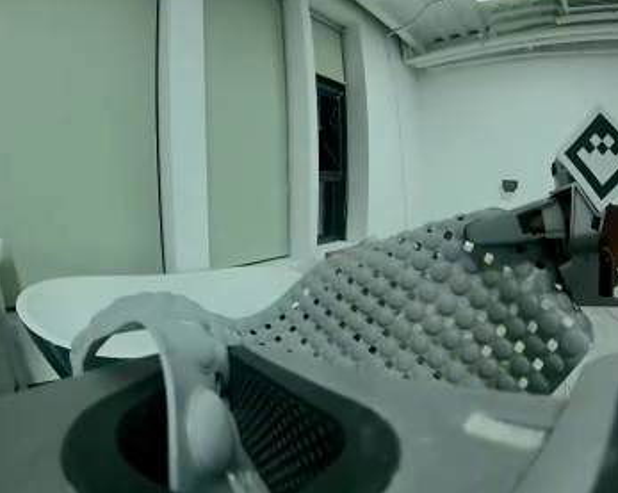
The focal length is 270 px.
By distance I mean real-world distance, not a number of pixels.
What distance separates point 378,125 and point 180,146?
176.0 centimetres

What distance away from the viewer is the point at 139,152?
3.473 feet

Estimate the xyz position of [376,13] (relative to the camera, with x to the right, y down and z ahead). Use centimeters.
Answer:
(75.1, -198.6, 197.0)

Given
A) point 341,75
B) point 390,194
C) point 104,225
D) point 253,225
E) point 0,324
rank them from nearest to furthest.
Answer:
point 0,324
point 104,225
point 253,225
point 341,75
point 390,194

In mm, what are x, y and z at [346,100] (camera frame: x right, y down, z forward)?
(376, -1218, 2178)

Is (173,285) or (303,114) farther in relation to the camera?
(303,114)

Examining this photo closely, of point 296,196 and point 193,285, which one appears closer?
point 193,285

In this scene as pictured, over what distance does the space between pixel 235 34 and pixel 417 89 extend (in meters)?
2.307

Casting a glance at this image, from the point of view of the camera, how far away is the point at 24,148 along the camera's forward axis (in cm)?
63.7

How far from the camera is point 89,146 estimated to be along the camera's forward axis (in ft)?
2.838

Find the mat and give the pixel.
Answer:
(428, 298)

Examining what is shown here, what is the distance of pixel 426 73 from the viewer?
2.751 meters

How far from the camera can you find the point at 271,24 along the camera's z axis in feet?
4.871

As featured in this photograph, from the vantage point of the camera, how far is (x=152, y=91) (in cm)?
103.8

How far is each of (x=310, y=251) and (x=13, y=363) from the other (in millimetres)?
1737

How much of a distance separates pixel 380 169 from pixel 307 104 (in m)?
0.970

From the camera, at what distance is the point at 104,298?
842 mm

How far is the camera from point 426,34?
2536 mm
